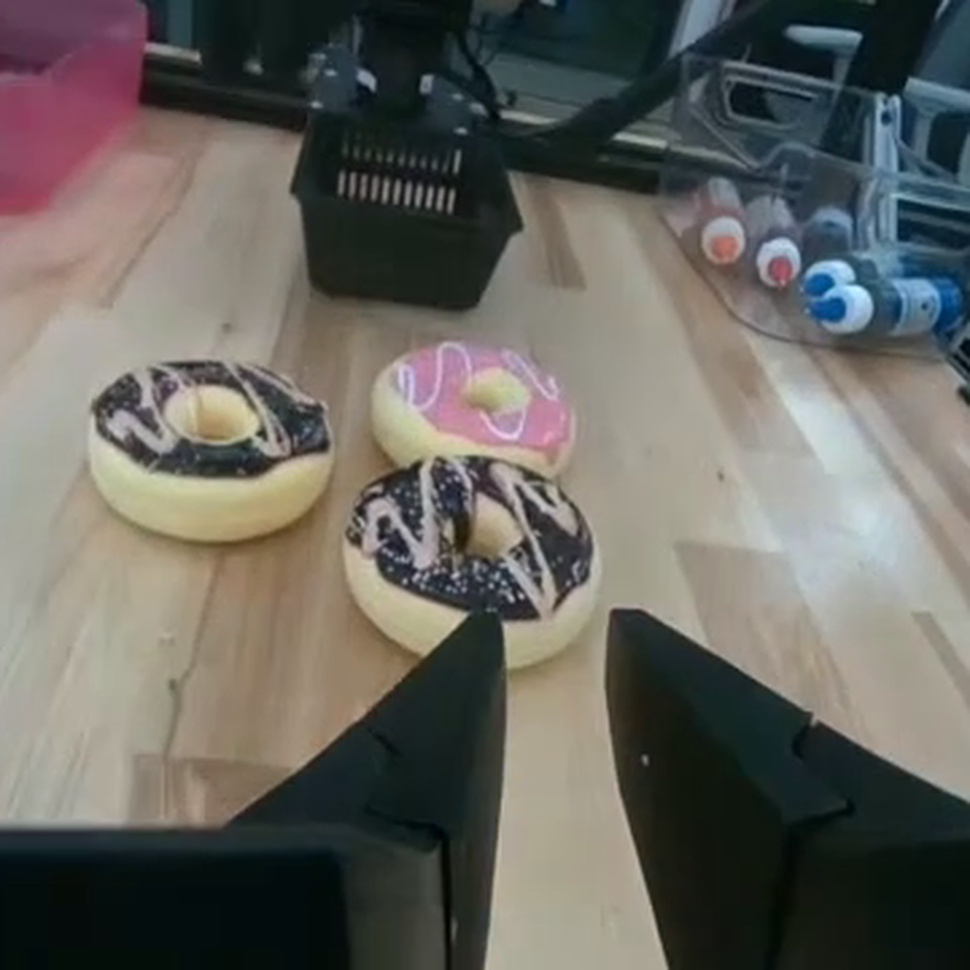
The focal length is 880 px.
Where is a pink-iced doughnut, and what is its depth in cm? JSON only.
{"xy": [464, 400], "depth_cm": 35.9}
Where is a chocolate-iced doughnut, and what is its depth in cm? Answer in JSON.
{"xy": [206, 435], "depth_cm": 29.7}
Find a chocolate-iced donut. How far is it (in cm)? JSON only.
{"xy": [470, 537], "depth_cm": 28.5}
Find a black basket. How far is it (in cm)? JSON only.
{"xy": [410, 214], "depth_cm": 41.5}
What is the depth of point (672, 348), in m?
0.480
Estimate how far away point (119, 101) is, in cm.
59.2
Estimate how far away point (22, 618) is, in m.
0.251
